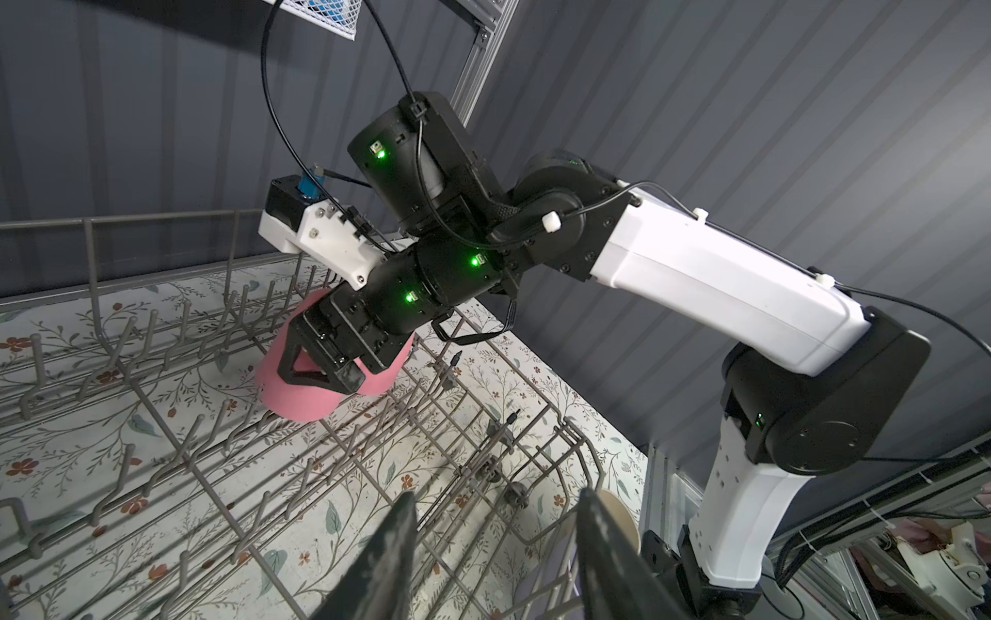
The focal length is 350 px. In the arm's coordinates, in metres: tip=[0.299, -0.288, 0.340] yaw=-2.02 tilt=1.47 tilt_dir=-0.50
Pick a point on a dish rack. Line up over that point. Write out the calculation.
Dish rack: pixel (173, 530)
Spot straight below the gripper: below the image
Offset right in the image ≈ -0.146 m
Offset up in the image ≈ 0.104 m
Image right, in the arm's axes = (cos(yaw), sin(yaw)) = (cos(-2.02), sin(-2.02)) = (-0.434, -0.901)
Image up, in the arm's axes = (-sin(yaw), cos(yaw)) = (0.901, -0.434)
Move = offset right × image right + offset up × image up = -0.146 × (-0.434, -0.901) + 0.104 × (0.901, -0.434) = (0.157, 0.086) m
New position = tip + move = (0.299, -0.288) + (0.157, 0.086) = (0.456, -0.202) m
Distance to move = √(0.157² + 0.086²) = 0.179 m
Lined up to begin with (within 0.02 m)? 0.179 ≥ 0.02, so no
